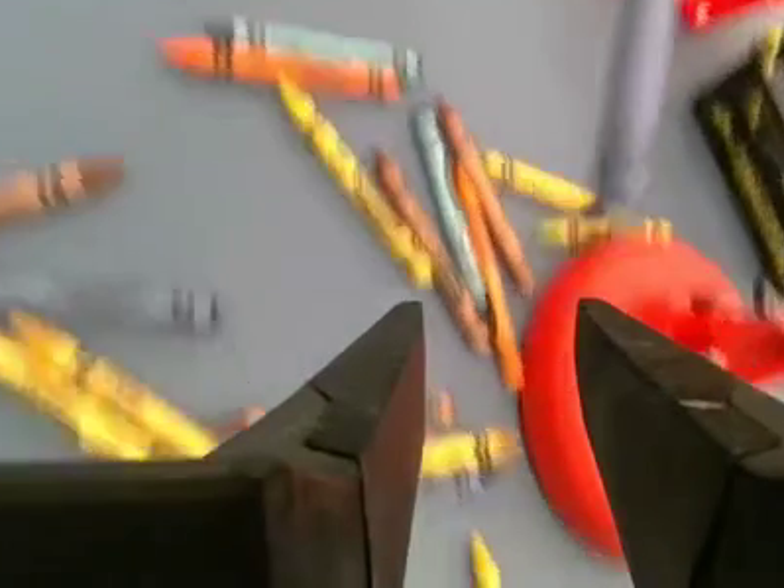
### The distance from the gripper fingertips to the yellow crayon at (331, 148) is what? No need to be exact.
0.15 metres.

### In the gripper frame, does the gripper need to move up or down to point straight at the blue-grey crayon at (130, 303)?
Down.

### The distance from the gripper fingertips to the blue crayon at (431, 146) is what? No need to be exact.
0.17 metres.

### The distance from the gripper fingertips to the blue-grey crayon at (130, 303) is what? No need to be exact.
0.13 metres.

